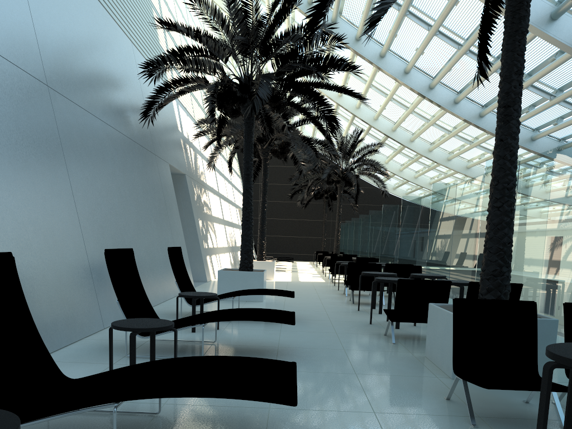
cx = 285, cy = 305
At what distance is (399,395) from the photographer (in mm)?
4260

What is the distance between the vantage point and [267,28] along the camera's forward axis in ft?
32.6

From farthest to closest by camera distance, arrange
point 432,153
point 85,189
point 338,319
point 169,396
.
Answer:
1. point 432,153
2. point 338,319
3. point 85,189
4. point 169,396

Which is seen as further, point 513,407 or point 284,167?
point 284,167

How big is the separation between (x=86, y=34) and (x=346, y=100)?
1574cm

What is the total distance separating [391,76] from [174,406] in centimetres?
1557

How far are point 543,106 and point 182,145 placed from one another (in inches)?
414

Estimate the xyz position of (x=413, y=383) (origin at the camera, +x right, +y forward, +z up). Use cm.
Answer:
(122, 466, -75)

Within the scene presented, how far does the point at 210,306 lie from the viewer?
31.0 ft

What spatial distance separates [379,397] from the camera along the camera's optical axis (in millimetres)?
4178

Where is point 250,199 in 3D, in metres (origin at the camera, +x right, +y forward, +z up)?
(-0.79, 10.82, 2.35)

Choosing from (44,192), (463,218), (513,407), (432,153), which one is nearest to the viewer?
(513,407)

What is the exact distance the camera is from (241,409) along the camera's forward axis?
12.3 feet

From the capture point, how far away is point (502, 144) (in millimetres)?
5068

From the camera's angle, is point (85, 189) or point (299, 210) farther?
point (299, 210)

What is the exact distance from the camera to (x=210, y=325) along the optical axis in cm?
737

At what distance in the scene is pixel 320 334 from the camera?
7.02 m

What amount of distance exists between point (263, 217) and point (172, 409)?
1342 centimetres

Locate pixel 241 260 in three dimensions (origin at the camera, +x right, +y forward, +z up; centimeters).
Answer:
(-101, 1098, 102)

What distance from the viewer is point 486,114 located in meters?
15.8

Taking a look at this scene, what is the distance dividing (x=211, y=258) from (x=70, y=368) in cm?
1188

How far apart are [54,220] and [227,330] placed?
265cm

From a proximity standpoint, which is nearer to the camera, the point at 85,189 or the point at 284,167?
the point at 85,189
